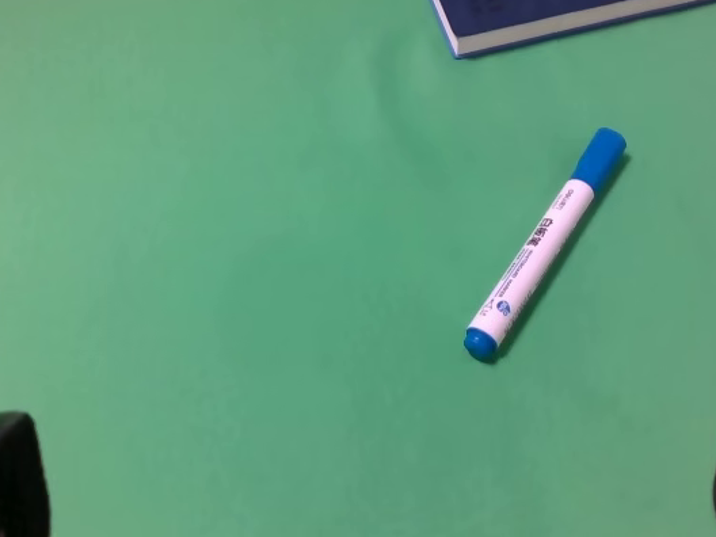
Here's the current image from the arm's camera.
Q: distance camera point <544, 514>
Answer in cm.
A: It's about 35 cm away.
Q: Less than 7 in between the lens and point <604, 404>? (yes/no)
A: no
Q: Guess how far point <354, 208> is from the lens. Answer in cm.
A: 43 cm, roughly.
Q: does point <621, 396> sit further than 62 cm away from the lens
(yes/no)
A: no
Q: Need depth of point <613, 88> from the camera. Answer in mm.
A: The camera is 468 mm from point <613, 88>.
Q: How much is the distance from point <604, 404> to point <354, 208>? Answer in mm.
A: The distance is about 156 mm.
